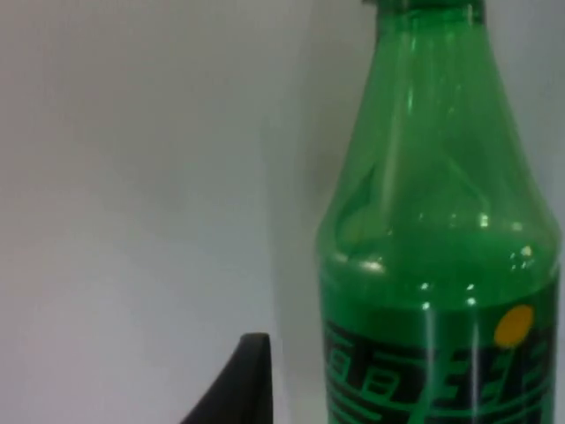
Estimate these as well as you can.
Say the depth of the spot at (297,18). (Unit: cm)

16.6 cm or so.

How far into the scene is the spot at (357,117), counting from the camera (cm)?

The depth is 17.3 cm.

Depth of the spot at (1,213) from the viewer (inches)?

6.8 in or so.

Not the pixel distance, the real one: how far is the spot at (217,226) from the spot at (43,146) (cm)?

The distance is about 5.9 cm.

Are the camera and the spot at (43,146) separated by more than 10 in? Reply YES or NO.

NO

